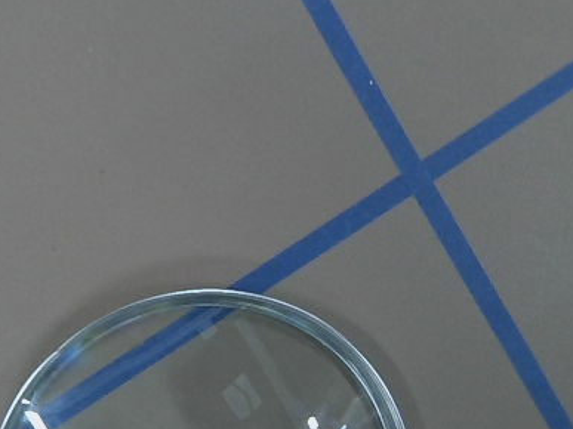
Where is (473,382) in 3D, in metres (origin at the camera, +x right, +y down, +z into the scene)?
(0.080, 0.073, 0.302)

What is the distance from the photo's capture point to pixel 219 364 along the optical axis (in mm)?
278

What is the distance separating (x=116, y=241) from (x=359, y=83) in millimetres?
117

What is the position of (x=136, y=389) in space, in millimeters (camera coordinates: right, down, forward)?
(-60, 71, 271)

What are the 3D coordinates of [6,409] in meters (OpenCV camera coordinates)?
(-0.111, 0.077, 0.261)

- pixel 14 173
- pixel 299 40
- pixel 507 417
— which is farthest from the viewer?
pixel 507 417

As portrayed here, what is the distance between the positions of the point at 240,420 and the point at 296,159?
110 millimetres

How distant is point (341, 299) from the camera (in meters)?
0.288

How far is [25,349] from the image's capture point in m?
0.262

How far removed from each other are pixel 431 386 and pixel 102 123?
17.6 cm

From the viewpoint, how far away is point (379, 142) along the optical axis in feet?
0.945

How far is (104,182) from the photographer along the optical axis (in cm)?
26.5

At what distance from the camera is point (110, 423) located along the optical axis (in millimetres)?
269

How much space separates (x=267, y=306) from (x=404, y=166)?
8.1 cm

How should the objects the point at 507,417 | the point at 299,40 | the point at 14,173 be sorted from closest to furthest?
the point at 14,173 → the point at 299,40 → the point at 507,417

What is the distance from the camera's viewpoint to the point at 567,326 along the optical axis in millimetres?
310

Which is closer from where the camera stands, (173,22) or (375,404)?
(173,22)

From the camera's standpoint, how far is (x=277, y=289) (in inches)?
11.10

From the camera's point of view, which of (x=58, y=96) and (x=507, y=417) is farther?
(x=507, y=417)

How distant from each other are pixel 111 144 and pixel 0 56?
0.172 ft

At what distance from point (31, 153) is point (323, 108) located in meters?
0.117

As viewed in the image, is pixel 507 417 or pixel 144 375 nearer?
pixel 144 375

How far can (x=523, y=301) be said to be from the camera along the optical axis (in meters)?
0.305
